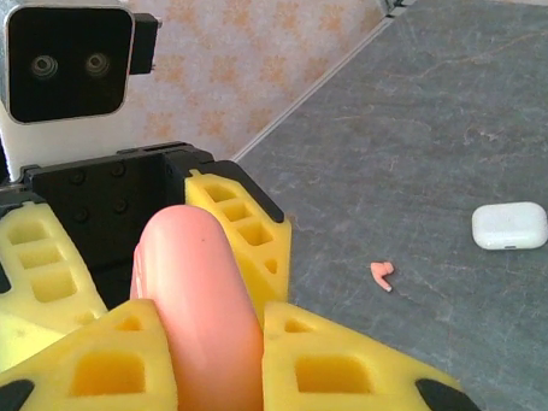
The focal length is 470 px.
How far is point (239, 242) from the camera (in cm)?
14.8
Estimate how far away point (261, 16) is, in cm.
77.9
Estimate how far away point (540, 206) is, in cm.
41.8
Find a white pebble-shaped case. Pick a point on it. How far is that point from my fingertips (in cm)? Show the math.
Where the fingertips would meet: pixel (223, 327), depth ≈ 9.3 cm
White pebble-shaped case: pixel (510, 224), depth ≈ 41.9 cm
Ahead = object depth - fingertip depth = 41.9 - 9.3 = 32.6 cm
Right of the fingertips ≈ 25.9 cm
Down from the fingertips ≈ 3.2 cm
Straight-line distance = √(ahead² + right² + down²) = √(32.6² + 25.9² + 3.2²) = 41.8 cm
